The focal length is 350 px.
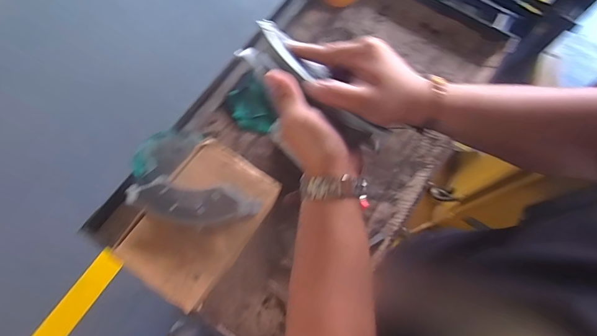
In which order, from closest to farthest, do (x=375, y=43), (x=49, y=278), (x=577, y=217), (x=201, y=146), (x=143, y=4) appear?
(x=577, y=217) < (x=375, y=43) < (x=201, y=146) < (x=143, y=4) < (x=49, y=278)

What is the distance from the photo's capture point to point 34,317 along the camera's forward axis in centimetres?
194.2

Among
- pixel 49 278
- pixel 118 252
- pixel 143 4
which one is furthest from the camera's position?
pixel 49 278

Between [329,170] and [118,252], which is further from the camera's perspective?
[118,252]

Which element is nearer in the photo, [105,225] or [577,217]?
[577,217]

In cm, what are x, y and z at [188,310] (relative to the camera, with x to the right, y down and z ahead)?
(-16.1, 20.9, 51.6)

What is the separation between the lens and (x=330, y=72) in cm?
38.5

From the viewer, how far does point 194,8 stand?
6.197 ft

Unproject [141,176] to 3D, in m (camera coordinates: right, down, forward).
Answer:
(-0.276, 0.015, 0.621)

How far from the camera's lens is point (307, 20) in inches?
30.77

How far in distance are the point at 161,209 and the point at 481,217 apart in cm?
103.1

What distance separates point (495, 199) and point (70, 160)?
84.20 inches

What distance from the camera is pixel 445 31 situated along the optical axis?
2.509 feet

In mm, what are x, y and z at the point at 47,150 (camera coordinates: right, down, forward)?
(-1406, -99, 1973)

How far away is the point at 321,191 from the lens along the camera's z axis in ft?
1.105

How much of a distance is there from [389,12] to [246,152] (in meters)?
0.444

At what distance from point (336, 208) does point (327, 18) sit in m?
0.579

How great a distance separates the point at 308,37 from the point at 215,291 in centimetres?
55.2

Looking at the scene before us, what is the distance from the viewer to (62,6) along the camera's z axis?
6.260 feet

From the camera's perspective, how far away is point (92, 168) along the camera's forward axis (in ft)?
6.760

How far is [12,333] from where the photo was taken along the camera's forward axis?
180.4 cm

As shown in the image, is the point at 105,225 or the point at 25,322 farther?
the point at 25,322

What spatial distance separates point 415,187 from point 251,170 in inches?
11.87
